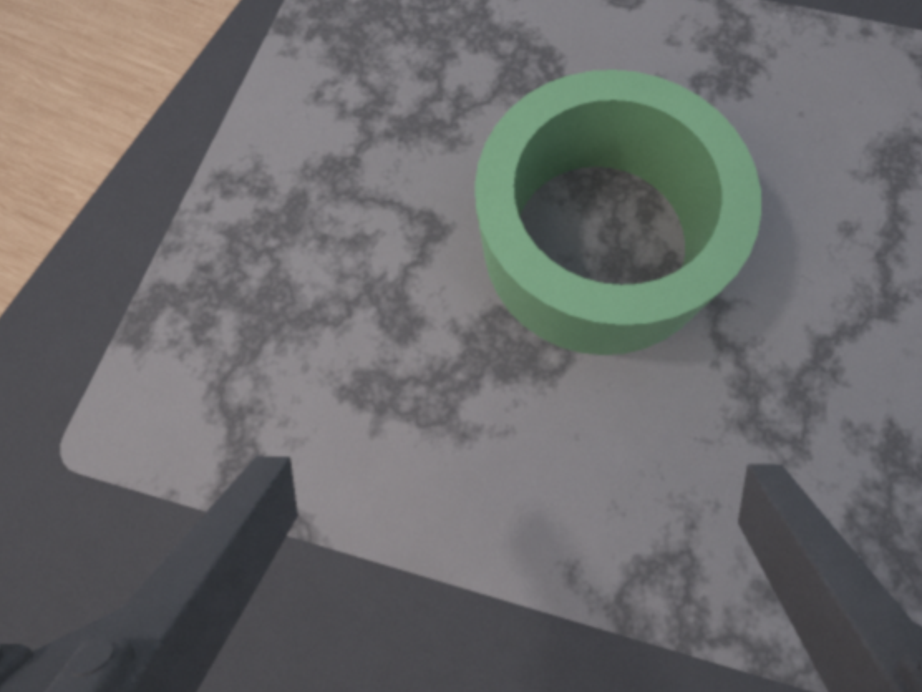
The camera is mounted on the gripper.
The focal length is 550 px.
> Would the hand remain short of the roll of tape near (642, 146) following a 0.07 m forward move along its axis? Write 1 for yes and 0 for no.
1
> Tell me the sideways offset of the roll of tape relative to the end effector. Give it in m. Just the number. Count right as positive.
0.052
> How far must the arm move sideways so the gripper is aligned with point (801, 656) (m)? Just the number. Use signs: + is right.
0.101
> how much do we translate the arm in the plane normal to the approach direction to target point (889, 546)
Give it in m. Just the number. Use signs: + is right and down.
0.139, 0.073
